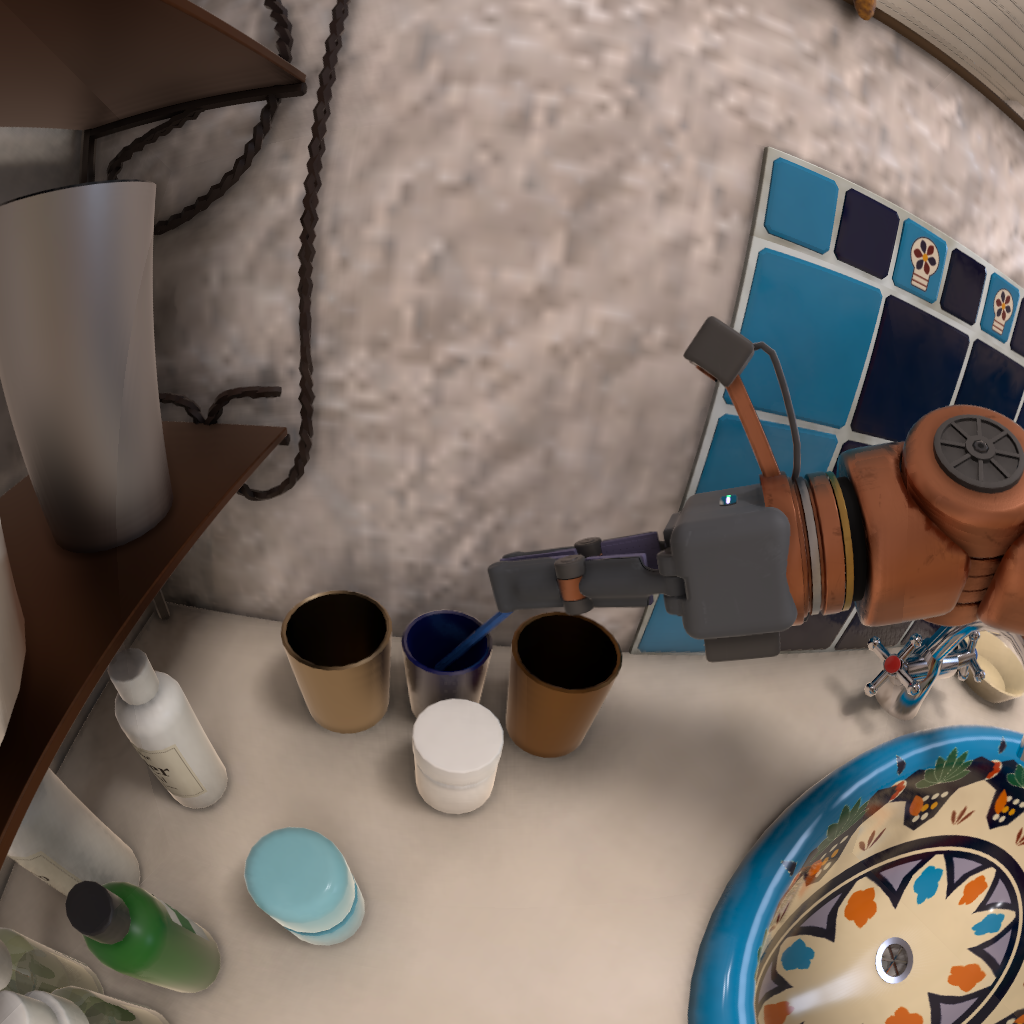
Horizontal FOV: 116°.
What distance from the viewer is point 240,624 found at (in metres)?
0.35

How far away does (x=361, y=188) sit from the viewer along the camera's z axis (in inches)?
8.34

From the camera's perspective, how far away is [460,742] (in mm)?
235

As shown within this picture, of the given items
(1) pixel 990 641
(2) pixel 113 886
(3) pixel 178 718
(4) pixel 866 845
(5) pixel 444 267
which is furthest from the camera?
(1) pixel 990 641

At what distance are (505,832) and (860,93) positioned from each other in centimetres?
47.8

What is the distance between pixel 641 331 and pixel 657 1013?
36.0 centimetres

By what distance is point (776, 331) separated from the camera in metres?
0.25

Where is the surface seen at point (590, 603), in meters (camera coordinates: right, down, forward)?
(0.037, 0.043, 0.233)

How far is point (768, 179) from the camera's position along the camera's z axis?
7.98 inches

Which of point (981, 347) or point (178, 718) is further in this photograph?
point (981, 347)

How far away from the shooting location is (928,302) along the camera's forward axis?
230mm

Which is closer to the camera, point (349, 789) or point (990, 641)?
point (349, 789)

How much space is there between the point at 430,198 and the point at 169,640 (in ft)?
1.16

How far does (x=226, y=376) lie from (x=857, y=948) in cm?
64.8

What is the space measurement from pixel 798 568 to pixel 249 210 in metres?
0.32

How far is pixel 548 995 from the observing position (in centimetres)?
16.2

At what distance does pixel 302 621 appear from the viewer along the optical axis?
28.7cm

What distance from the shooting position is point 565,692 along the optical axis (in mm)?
248

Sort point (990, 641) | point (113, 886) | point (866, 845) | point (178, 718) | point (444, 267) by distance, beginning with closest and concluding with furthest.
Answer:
1. point (113, 886)
2. point (178, 718)
3. point (444, 267)
4. point (866, 845)
5. point (990, 641)

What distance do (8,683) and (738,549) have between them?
23.2cm

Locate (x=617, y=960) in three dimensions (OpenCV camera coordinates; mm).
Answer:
(53, 227, 180)

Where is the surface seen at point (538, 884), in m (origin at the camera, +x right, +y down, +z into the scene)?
(0.014, 0.199, 0.218)

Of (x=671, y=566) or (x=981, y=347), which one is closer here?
(x=671, y=566)
